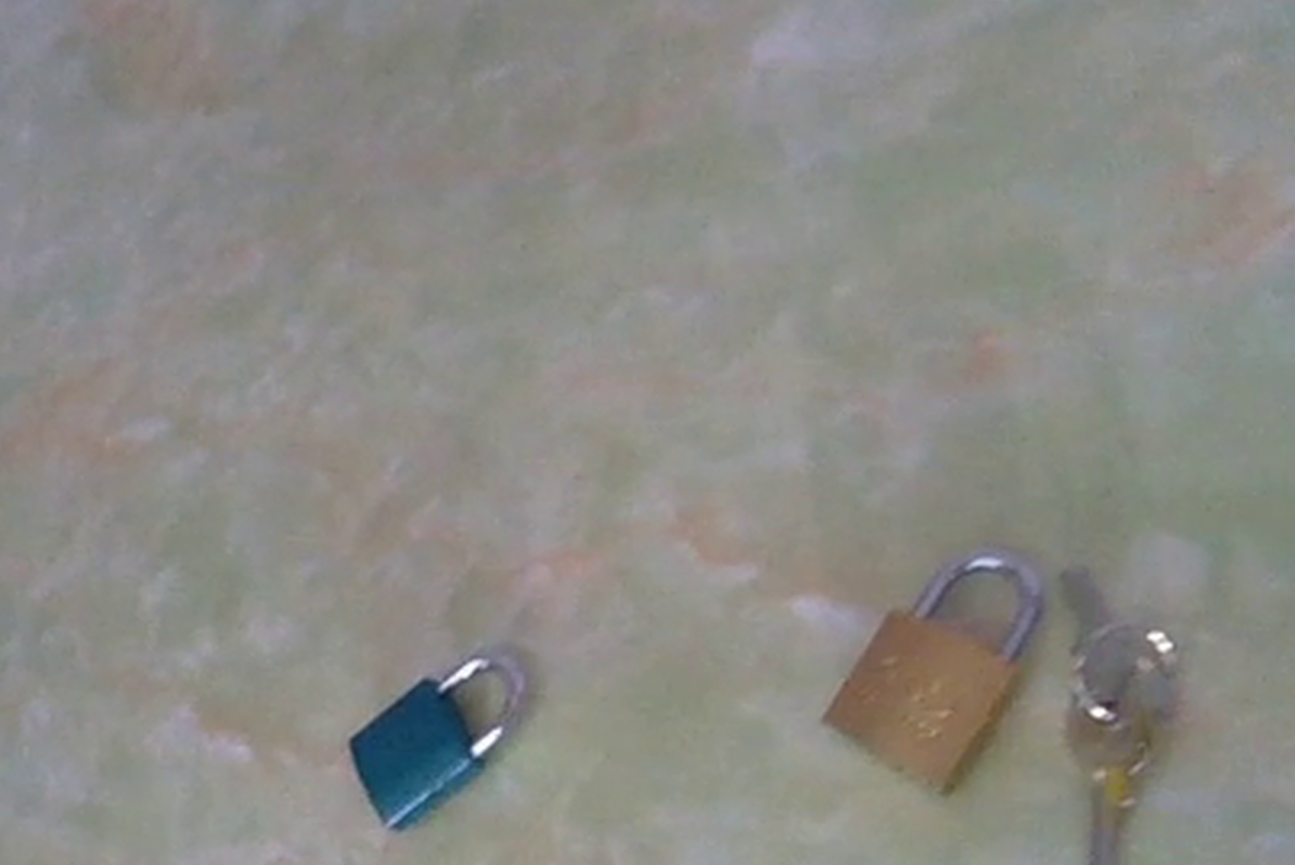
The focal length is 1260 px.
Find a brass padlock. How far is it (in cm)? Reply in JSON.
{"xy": [927, 689], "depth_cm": 21.4}
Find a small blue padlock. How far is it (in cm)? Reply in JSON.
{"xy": [422, 754], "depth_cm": 26.7}
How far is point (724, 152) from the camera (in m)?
0.299
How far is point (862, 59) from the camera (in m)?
0.287
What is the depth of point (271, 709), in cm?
31.1
